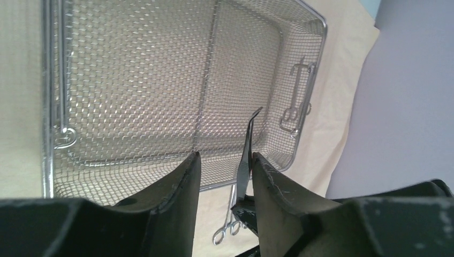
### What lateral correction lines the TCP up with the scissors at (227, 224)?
1 millimeter to the right

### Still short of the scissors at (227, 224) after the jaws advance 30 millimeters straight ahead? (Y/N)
Y

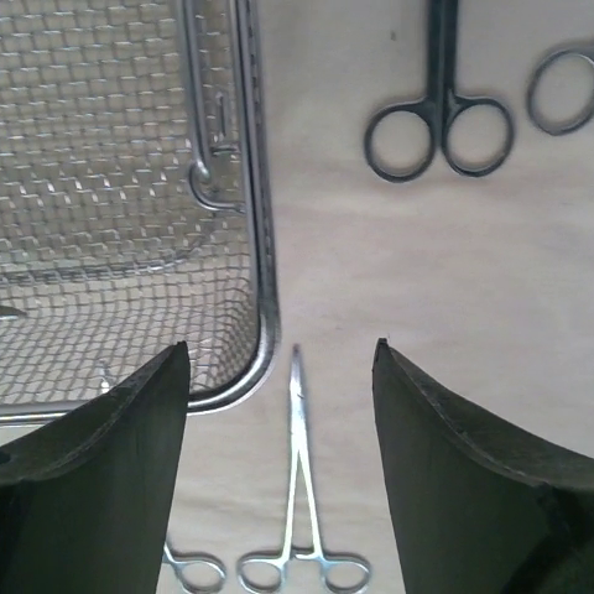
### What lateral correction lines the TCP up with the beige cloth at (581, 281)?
119 millimeters to the right

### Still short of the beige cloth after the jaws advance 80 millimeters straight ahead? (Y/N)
N

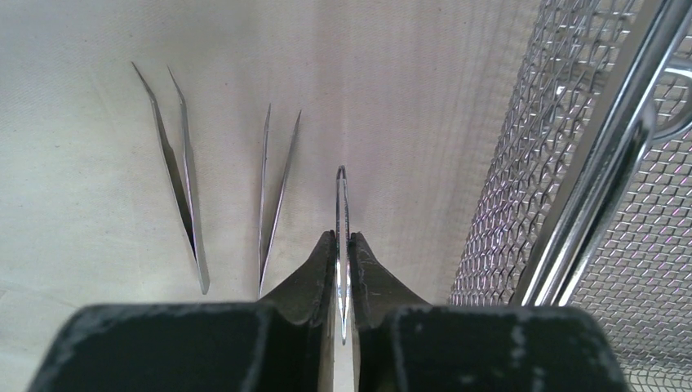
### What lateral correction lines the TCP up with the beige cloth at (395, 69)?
19 millimeters to the right

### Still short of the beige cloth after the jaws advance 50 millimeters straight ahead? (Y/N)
N

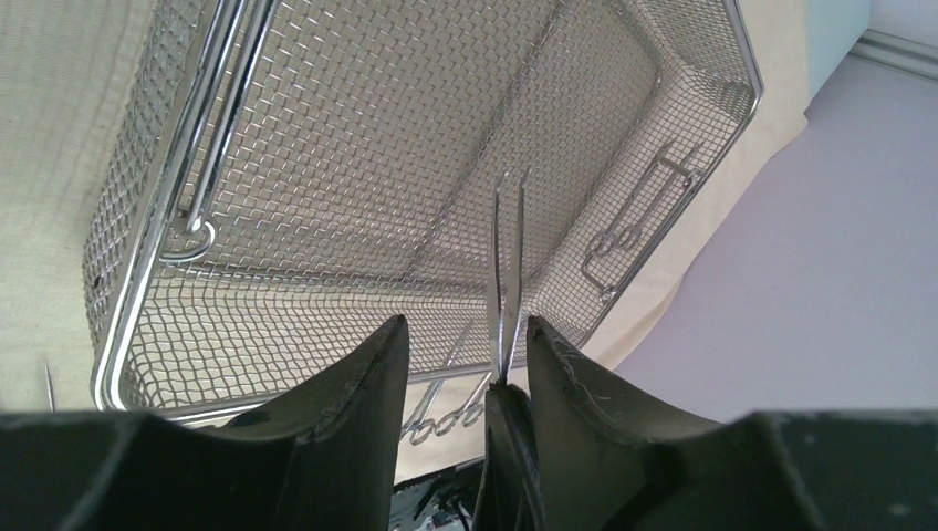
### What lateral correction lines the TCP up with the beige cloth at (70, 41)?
116 millimeters to the left

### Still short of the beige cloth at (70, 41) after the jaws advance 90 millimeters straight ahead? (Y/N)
N

